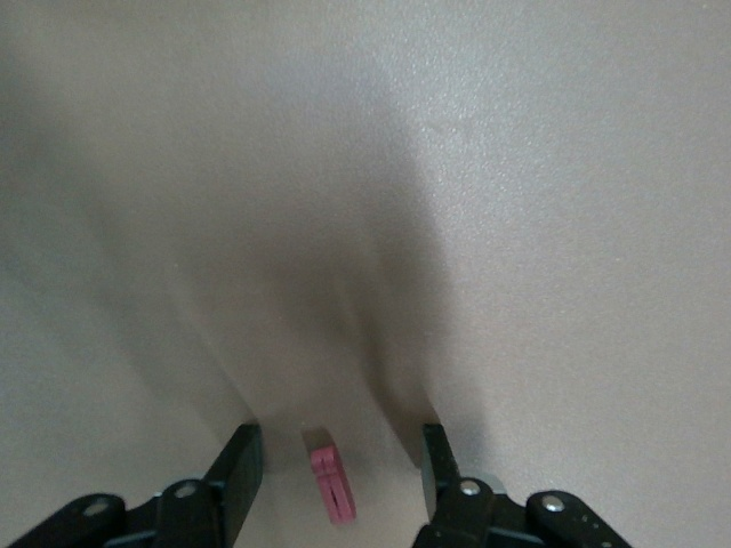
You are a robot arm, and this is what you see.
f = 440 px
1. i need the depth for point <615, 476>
~15.4 cm
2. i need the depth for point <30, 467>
~15.4 cm
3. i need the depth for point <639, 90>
~12.7 cm
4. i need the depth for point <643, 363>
~14.5 cm
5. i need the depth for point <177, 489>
~11.3 cm
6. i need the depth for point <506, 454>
~15.2 cm
